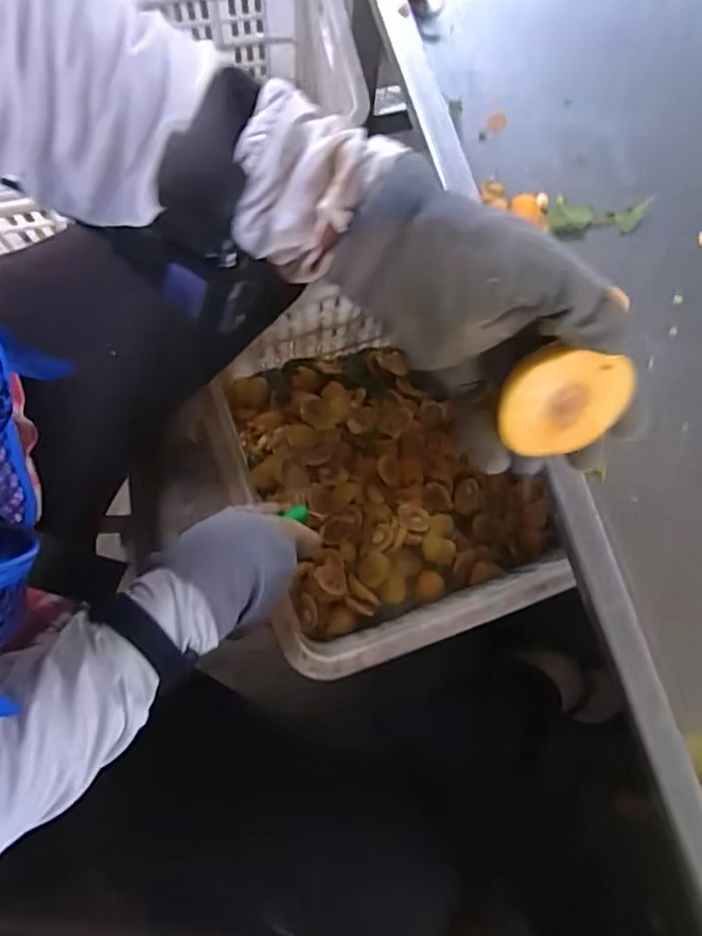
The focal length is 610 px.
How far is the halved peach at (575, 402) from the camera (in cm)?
29.5
